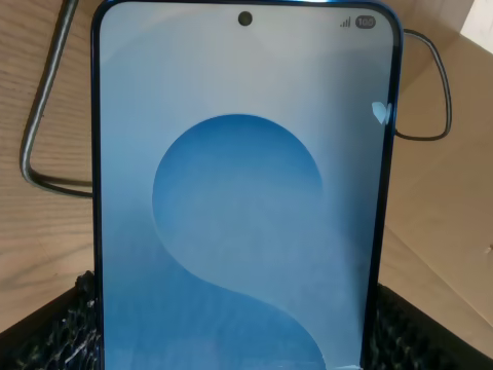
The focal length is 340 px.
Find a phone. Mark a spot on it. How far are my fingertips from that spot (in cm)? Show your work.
Where the fingertips would meet: pixel (232, 303), depth: about 9.5 cm
Phone: pixel (245, 86), depth: about 8.2 cm
Ahead = object depth - fingertip depth = 8.2 - 9.5 = -1.3 cm
Right of the fingertips: about 0.3 cm
Down from the fingertips: about -5.8 cm
Distance = sqrt(ahead^2 + right^2 + down^2) = sqrt((-1.3)^2 + 0.3^2 + (-5.8)^2) = 6.0 cm
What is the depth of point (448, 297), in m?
0.717
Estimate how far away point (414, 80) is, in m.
0.763
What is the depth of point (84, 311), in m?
0.086
